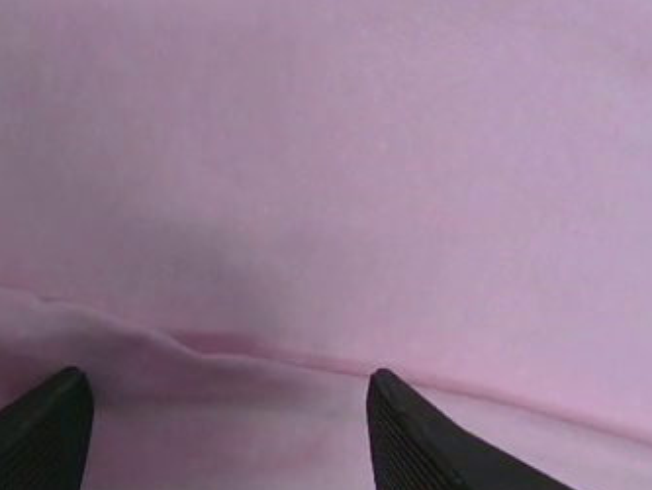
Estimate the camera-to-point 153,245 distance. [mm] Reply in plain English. The camera is separated from point 153,245 by 148 millimeters.
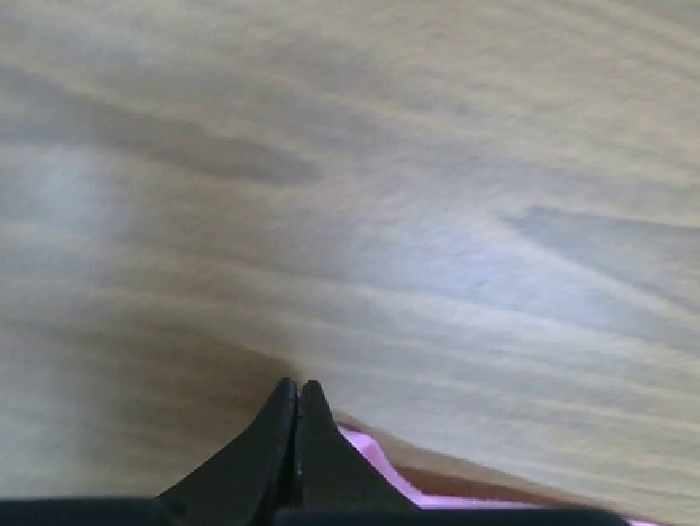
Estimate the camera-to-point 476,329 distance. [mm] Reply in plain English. The camera is separated from point 476,329 by 164 millimeters.
